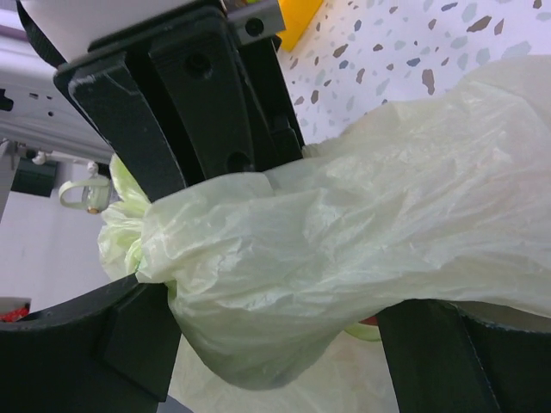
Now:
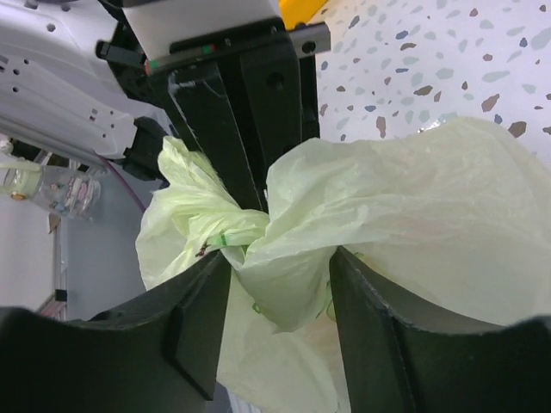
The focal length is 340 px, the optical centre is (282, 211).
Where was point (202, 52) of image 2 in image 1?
moved
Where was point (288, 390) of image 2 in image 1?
out of view
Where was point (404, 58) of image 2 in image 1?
out of view
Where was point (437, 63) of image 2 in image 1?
out of view
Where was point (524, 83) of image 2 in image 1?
out of view
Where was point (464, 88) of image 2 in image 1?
[538, 5]
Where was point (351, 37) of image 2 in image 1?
out of view
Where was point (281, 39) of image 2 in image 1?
moved
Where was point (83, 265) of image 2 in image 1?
hidden
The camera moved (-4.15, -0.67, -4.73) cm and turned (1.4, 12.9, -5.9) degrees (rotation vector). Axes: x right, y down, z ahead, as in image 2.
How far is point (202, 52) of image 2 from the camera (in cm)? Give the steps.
Same point in image 1: it moved, so can't triangulate
Depth ≈ 13.6 cm
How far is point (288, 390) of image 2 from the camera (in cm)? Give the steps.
Same point in image 1: out of view, so can't triangulate
Depth ≈ 16.1 cm
